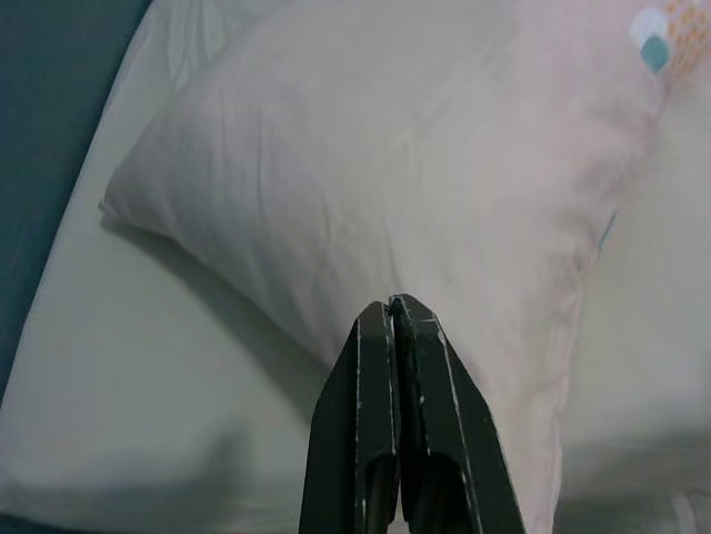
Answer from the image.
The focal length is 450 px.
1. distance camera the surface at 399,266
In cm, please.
Roughly 19.5 cm.
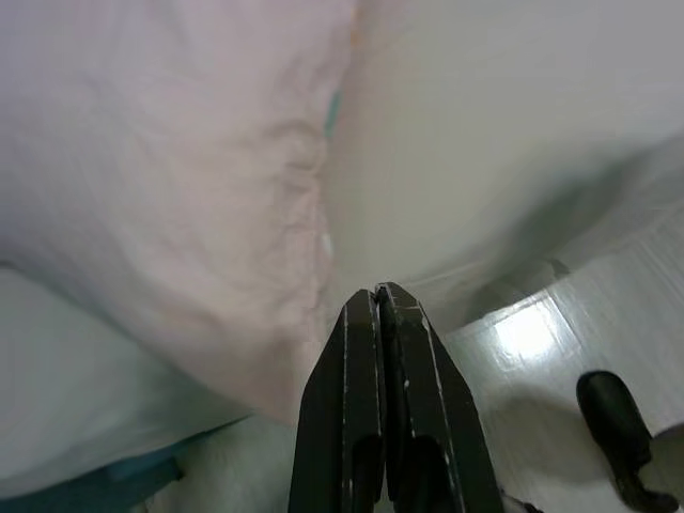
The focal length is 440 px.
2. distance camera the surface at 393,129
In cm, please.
Roughly 30.4 cm.
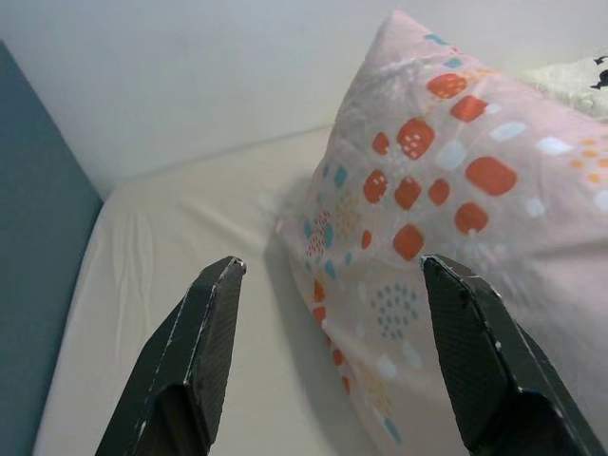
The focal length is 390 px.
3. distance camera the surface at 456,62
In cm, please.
Roughly 36.0 cm.
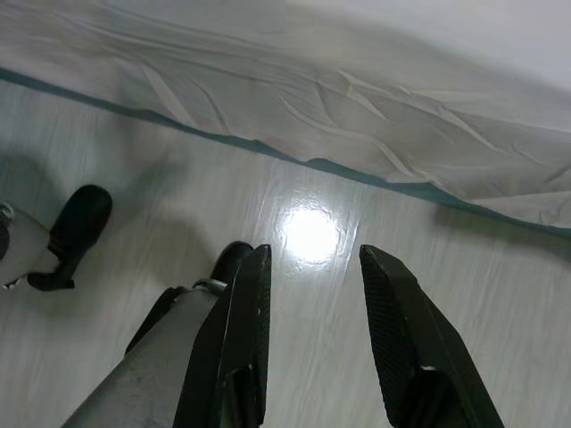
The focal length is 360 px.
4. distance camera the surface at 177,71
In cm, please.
Roughly 30.9 cm.
